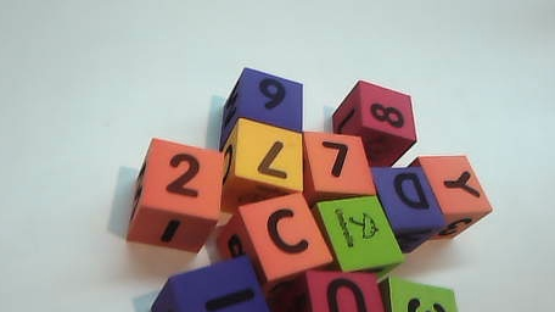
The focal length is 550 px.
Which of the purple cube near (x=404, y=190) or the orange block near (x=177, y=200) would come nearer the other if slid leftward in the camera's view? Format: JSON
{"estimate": "the purple cube"}
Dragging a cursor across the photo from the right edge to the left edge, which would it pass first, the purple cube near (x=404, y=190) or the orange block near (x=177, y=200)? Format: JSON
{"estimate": "the purple cube"}
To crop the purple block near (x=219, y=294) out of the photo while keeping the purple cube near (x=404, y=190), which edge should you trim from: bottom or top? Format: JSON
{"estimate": "bottom"}
